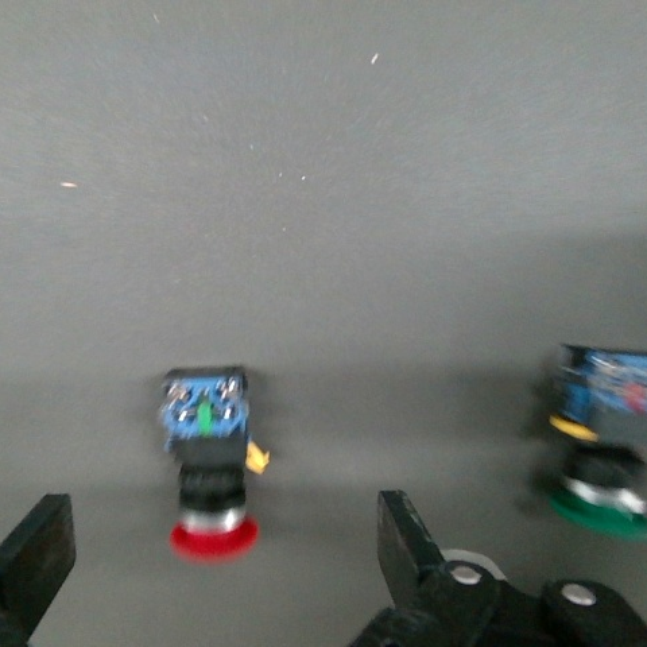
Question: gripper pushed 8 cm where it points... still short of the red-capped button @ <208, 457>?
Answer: Nope

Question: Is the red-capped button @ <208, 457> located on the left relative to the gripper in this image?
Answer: Yep

